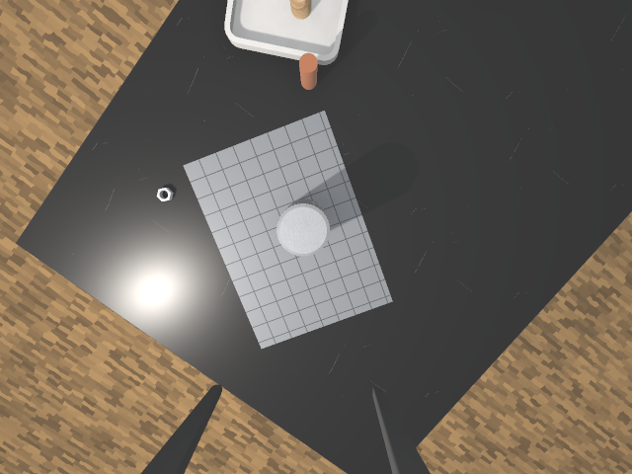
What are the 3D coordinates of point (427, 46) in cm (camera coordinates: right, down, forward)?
(16.2, -27.7, 51.9)

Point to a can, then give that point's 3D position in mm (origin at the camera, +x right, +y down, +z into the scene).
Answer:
(303,228), at (-15, -10, 435)

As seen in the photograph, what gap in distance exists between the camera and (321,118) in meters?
0.533

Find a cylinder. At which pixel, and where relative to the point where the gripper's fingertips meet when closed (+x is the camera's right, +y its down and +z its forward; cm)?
[308, 70], offset (-0.1, -27.4, 28.9)

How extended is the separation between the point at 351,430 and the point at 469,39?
648 millimetres

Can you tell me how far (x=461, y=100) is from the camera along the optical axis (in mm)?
531

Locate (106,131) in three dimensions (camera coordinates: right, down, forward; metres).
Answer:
(-0.314, -0.157, 0.533)

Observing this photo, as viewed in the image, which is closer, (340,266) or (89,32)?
(340,266)

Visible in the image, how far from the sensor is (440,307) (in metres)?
0.581

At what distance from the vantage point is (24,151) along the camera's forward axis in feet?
4.649

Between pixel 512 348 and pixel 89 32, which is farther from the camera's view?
pixel 512 348

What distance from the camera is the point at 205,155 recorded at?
1.770 ft

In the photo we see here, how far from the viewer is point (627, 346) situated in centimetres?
157.3

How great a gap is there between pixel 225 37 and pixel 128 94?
166mm

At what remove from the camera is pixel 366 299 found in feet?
1.893

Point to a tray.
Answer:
(285, 30)

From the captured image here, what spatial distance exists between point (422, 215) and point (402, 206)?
0.034 meters

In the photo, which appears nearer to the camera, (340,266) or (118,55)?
(340,266)

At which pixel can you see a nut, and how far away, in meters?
(161, 197), 0.542 meters

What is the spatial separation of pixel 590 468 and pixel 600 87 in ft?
6.342

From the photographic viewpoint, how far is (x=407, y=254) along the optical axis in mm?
567
